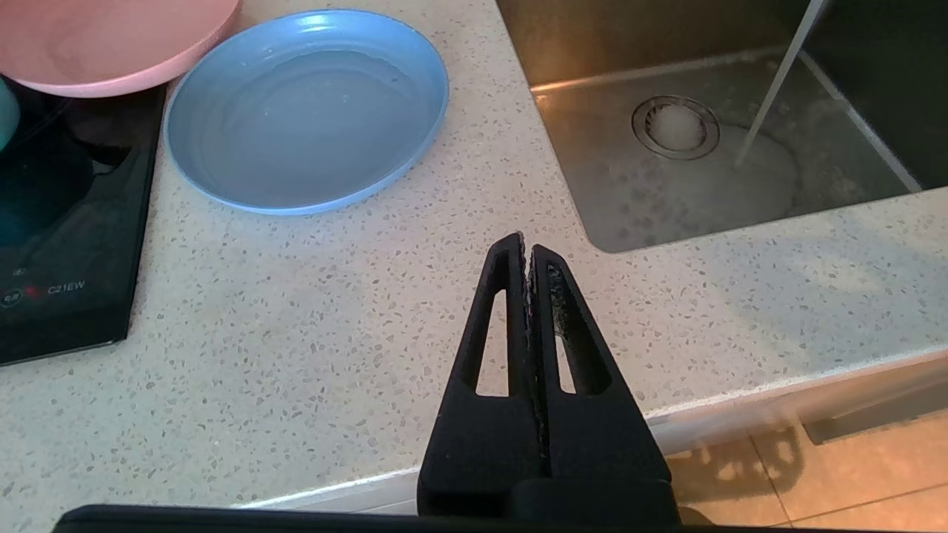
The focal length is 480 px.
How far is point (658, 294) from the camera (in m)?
0.293
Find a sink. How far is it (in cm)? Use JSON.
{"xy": [780, 176], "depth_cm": 56.7}
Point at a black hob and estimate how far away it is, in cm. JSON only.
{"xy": [59, 244], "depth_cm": 32.1}
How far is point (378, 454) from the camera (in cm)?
25.0
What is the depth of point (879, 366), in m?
0.268
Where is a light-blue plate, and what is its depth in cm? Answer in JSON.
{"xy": [306, 110], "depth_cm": 37.7}
